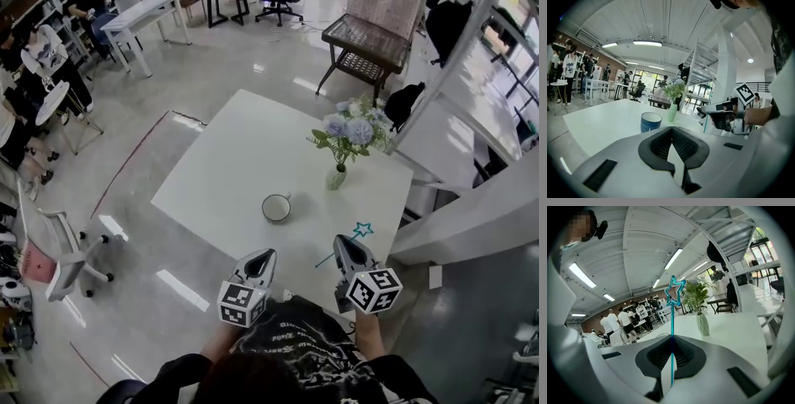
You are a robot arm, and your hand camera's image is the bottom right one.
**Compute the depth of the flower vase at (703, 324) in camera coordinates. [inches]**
9.6 in.

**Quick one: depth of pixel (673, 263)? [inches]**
123.4 in.

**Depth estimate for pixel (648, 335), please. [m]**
0.574 m.

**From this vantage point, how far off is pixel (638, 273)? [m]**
2.700 m.

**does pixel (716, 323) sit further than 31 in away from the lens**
No.

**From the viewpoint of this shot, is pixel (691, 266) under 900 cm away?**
Yes.

